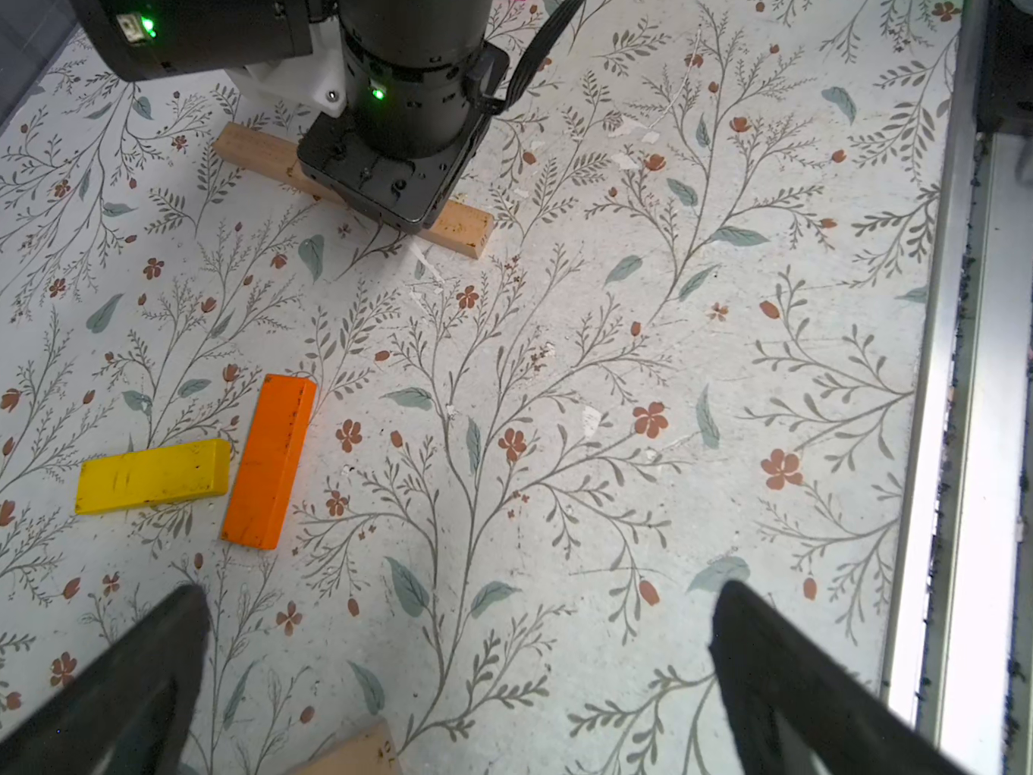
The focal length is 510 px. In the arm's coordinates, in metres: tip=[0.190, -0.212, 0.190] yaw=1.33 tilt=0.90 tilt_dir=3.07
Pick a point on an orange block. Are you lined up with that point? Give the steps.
Orange block: pixel (271, 459)
Spot straight below the gripper: (531, 575)
Offset right in the picture ~ -0.140 m
Offset up in the picture ~ 0.056 m
Picture right, in the arm's axes = (cos(yaw), sin(yaw)) = (cos(1.33), sin(1.33)) = (0.238, 0.971)
Picture up, in the arm's axes = (-sin(yaw), cos(yaw)) = (-0.971, 0.238)
Move = offset right * picture right + offset up * picture up = -0.140 * (0.238, 0.971) + 0.056 * (-0.971, 0.238) = (-0.088, -0.123) m
New position = tip + move = (0.190, -0.212) + (-0.088, -0.123) = (0.102, -0.335) m
Distance to move = sqrt((-0.088)**2 + (-0.123)**2) = 0.151 m
Lined up (within 0.02 m)? 0.151 >= 0.02, so no
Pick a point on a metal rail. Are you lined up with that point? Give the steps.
Metal rail: pixel (987, 416)
Spot straight below the gripper: (531, 575)
Offset right in the picture ~ 0.218 m
Offset up in the picture ~ 0.063 m
Picture right, in the arm's axes = (cos(yaw), sin(yaw)) = (cos(1.33), sin(1.33)) = (0.238, 0.971)
Picture up, in the arm's axes = (-sin(yaw), cos(yaw)) = (-0.971, 0.238)
Move = offset right * picture right + offset up * picture up = 0.218 * (0.238, 0.971) + 0.063 * (-0.971, 0.238) = (-0.009, 0.227) m
New position = tip + move = (0.190, -0.212) + (-0.009, 0.227) = (0.181, 0.015) m
Distance to move = sqrt((-0.009)**2 + 0.227**2) = 0.227 m
Lined up (within 0.02 m)? 0.227 >= 0.02, so no
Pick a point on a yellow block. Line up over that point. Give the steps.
Yellow block: pixel (155, 478)
Spot straight below the gripper: (531, 575)
Offset right in the picture ~ -0.213 m
Offset up in the picture ~ 0.049 m
Picture right, in the arm's axes = (cos(yaw), sin(yaw)) = (cos(1.33), sin(1.33)) = (0.238, 0.971)
Picture up, in the arm's axes = (-sin(yaw), cos(yaw)) = (-0.971, 0.238)
Move = offset right * picture right + offset up * picture up = -0.213 * (0.238, 0.971) + 0.049 * (-0.971, 0.238) = (-0.098, -0.195) m
New position = tip + move = (0.190, -0.212) + (-0.098, -0.195) = (0.092, -0.407) m
Distance to move = sqrt((-0.098)**2 + (-0.195)**2) = 0.218 m
Lined up already (within 0.02 m)? 0.218 >= 0.02, so no
